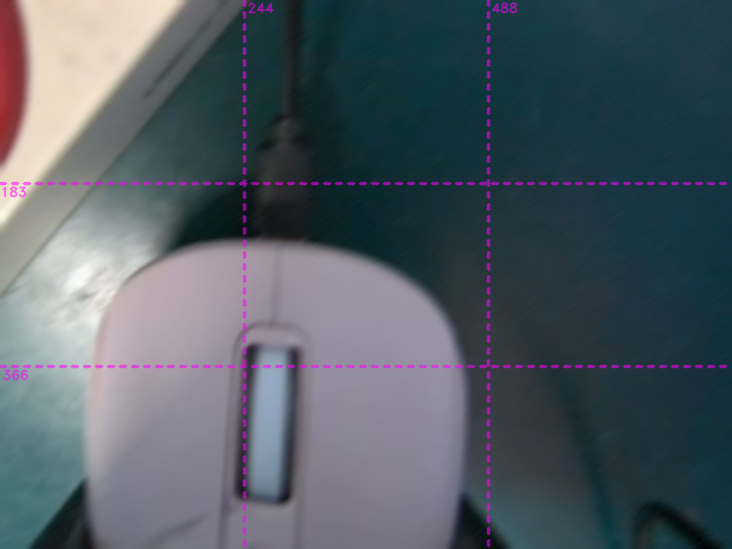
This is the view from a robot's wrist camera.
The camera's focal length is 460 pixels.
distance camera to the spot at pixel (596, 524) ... 4.6 inches
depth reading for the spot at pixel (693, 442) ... 4.4 inches
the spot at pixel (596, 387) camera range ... 4.1 inches
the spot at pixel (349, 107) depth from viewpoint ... 3.0 inches
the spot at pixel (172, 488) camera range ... 2.5 inches
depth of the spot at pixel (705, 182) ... 3.6 inches
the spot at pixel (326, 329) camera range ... 2.7 inches
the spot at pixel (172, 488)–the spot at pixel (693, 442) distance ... 3.9 inches
